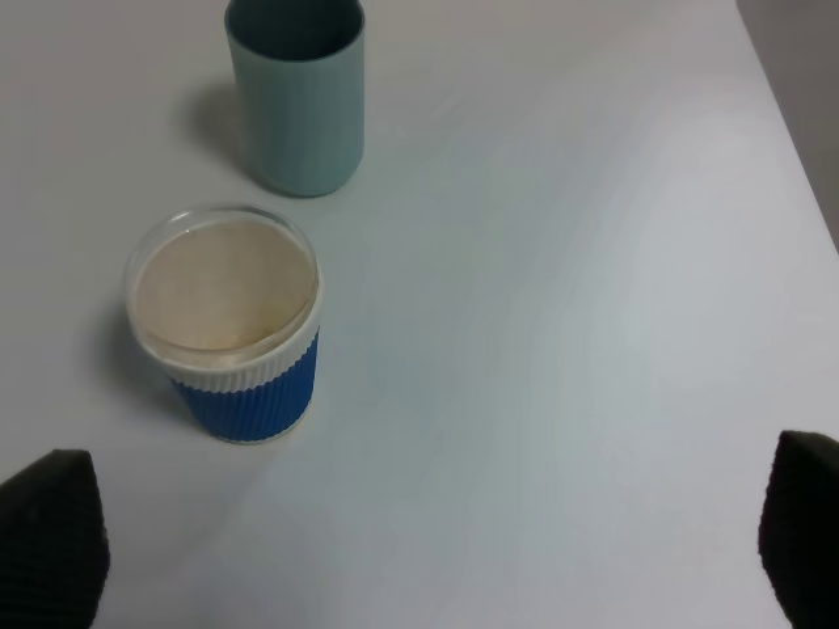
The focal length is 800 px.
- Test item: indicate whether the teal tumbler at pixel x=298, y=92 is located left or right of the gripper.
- Left, judging by the image.
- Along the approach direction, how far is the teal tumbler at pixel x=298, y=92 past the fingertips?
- Looks like 30.0 cm.
